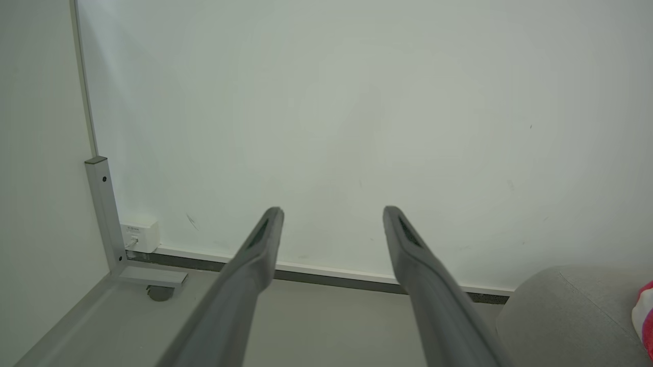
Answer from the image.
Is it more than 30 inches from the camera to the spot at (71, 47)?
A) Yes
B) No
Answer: B)
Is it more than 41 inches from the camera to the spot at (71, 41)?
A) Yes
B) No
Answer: B)
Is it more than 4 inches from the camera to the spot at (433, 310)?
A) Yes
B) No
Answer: B)
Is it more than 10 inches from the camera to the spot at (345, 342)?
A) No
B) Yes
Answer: B)
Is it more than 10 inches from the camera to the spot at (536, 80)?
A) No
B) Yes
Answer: B)
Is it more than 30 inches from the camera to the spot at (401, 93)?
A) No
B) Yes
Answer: A)
